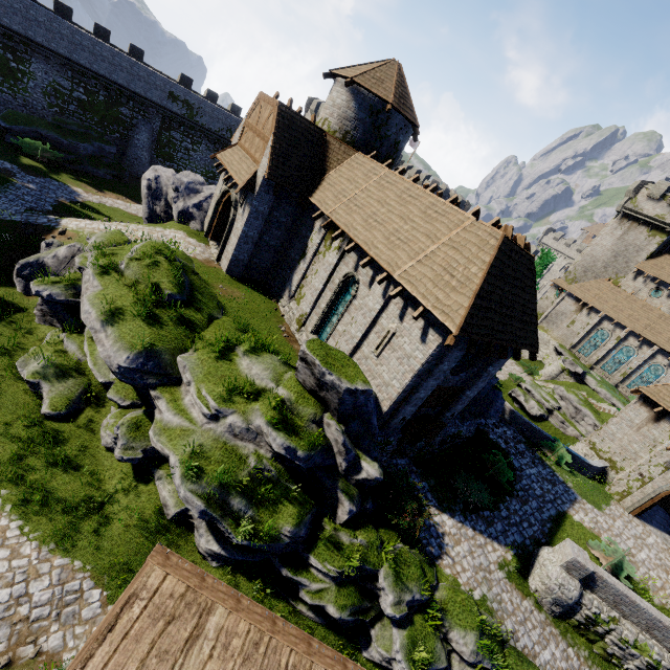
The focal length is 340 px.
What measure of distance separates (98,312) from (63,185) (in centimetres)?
2330

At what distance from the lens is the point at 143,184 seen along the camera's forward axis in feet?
74.7

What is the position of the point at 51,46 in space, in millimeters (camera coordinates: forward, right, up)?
(29453, -24897, 25357)

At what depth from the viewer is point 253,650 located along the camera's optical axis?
5.50 metres

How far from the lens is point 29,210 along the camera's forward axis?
19.9m

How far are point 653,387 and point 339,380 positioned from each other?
24.5 meters

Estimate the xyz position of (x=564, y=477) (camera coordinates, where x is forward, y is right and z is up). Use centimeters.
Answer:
(2017, 1384, -860)

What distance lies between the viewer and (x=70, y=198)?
26.2 metres

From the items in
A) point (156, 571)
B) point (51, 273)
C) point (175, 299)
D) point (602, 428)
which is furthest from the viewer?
point (602, 428)

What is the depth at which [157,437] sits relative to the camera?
1082 cm

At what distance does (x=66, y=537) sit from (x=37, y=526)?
0.96m

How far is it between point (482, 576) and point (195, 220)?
83.2ft

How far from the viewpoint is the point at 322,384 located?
1118 centimetres

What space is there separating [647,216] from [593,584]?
4350 cm

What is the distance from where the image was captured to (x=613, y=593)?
14.5 meters

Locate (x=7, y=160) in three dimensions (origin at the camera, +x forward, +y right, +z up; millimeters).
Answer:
(25641, -25040, 13341)

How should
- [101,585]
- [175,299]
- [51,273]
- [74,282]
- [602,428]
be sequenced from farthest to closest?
[602,428] → [51,273] → [74,282] → [175,299] → [101,585]

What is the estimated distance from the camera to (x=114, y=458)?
11969mm

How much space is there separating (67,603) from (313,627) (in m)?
7.20

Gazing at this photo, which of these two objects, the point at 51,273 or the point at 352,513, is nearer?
the point at 352,513

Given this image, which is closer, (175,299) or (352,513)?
(352,513)

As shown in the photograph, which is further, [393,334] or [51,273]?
[51,273]

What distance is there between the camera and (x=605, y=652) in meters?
14.7
